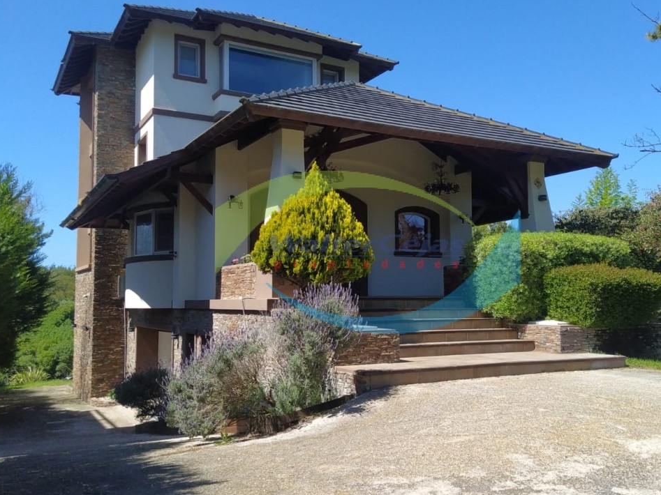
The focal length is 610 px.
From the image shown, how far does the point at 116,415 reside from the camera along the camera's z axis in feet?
50.4

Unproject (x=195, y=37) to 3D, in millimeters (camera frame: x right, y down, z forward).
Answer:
(-3529, -5543, 16225)

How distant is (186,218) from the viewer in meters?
13.5

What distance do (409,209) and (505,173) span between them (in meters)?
2.60

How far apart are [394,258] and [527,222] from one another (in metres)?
3.06

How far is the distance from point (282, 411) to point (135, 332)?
11699 mm

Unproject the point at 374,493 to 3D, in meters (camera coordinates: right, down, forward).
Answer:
(0.31, 1.72, 4.21)

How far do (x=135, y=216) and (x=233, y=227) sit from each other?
15.2 ft

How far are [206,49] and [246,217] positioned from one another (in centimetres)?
654

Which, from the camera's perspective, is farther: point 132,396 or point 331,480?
point 132,396

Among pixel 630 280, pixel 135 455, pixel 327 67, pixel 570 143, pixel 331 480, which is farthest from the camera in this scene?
pixel 327 67

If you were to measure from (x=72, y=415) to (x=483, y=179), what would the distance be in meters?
11.9

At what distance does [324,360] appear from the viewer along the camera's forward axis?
7.52 m

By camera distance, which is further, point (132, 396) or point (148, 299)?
point (148, 299)

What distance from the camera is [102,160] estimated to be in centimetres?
1775

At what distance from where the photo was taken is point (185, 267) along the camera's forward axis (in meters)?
13.5

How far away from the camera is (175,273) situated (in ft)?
45.3

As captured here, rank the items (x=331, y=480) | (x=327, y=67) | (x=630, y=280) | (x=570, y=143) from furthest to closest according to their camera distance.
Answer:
1. (x=327, y=67)
2. (x=570, y=143)
3. (x=630, y=280)
4. (x=331, y=480)

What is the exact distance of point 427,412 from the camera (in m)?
6.36

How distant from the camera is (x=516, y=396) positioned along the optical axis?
6.93m

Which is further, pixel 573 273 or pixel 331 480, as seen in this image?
pixel 573 273

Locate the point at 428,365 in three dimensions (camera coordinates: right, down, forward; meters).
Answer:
(1.33, 1.61, 8.16)

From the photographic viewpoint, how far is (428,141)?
1165 cm
